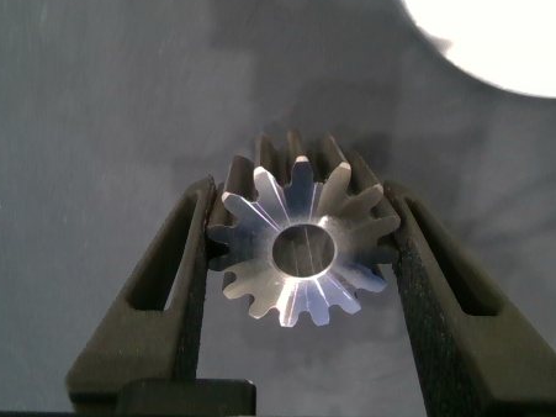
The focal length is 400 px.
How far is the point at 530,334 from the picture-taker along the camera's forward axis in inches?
2.97

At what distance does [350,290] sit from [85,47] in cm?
11.7

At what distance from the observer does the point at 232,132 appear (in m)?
0.146

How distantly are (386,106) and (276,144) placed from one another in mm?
41

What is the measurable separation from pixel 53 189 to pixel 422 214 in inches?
5.44

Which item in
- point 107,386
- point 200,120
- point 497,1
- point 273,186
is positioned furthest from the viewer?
point 200,120

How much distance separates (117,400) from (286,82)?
110 mm

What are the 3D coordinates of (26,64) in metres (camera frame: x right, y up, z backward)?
(-0.088, 0.050, -0.135)

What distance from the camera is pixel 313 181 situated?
9.8 cm

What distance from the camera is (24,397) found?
0.707 ft

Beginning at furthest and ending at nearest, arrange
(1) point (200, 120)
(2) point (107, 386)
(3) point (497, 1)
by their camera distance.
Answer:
(1) point (200, 120)
(3) point (497, 1)
(2) point (107, 386)

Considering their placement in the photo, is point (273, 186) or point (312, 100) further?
point (312, 100)

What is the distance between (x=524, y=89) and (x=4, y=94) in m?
0.179

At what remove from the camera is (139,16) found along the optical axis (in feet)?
0.420

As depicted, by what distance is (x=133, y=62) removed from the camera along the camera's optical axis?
13.5 cm

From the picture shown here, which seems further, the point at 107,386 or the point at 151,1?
the point at 151,1

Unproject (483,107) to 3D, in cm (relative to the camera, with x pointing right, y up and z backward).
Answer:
(7.2, 3.5, -14.2)

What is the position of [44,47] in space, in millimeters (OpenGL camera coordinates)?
(-80, 55, -132)

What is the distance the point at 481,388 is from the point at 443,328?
0.047ft

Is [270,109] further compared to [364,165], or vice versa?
[270,109]

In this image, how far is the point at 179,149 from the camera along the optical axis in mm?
149

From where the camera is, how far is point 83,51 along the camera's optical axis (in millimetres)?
133

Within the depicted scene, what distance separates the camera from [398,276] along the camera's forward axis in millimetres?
107
